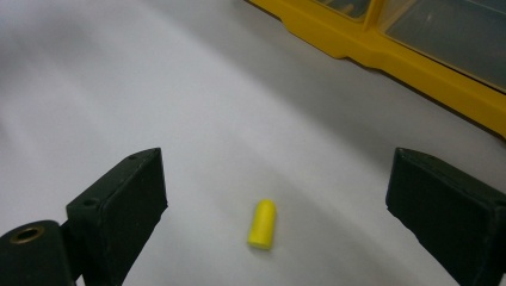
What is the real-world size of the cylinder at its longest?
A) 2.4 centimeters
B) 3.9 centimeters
A
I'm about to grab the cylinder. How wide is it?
1.1 centimeters
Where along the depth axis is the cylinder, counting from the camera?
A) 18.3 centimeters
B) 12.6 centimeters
B
